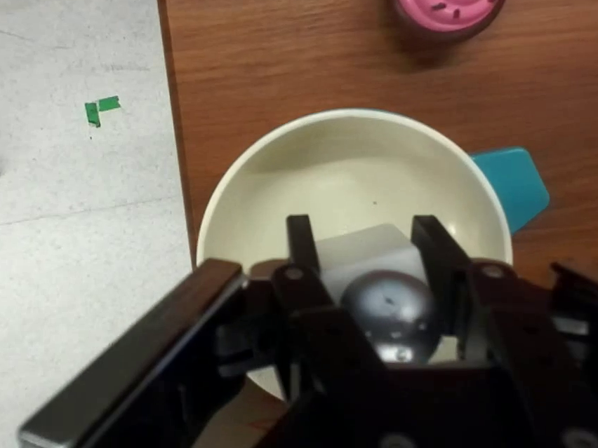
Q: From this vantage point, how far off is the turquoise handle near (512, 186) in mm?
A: 198
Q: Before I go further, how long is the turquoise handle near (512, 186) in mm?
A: 30
